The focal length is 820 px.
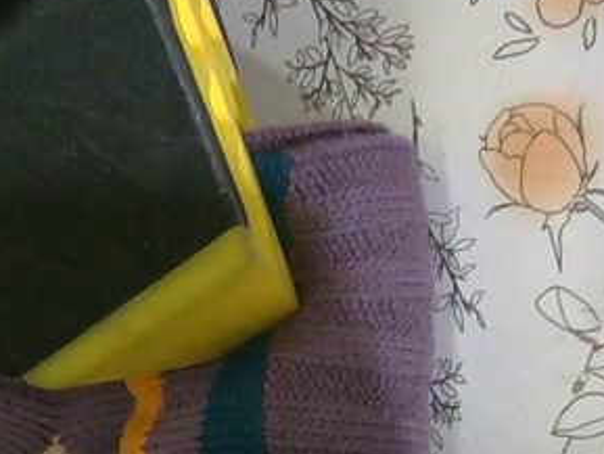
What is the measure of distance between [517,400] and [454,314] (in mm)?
17

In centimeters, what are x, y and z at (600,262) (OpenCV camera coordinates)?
(4.6, 0.5, 12.2)

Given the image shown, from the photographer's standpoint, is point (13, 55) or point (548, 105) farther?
point (548, 105)

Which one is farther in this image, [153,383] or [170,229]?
[153,383]

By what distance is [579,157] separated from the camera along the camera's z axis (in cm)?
12.6

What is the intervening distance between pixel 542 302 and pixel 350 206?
3.5 centimetres

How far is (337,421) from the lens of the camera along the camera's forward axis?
0.111m

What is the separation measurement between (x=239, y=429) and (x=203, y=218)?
0.124ft

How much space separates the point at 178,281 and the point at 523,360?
6.0 cm

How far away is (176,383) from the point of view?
0.126 metres

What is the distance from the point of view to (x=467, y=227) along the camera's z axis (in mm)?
134

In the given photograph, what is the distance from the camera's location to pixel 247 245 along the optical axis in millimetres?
95

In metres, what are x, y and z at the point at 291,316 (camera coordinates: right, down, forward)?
(-0.001, 0.013, 0.117)

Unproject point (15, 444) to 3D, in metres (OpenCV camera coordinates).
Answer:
(-0.056, 0.043, 0.161)

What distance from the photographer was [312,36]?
0.154m

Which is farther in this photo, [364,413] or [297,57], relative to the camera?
[297,57]

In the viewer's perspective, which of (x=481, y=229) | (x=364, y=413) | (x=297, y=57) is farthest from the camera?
(x=297, y=57)

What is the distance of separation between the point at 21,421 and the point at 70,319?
0.075 metres

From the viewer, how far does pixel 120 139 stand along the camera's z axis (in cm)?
8.4

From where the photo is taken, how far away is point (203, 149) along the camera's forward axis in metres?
0.086

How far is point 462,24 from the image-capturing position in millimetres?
140

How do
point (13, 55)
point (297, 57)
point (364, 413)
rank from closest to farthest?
point (13, 55), point (364, 413), point (297, 57)

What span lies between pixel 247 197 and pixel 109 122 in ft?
0.066
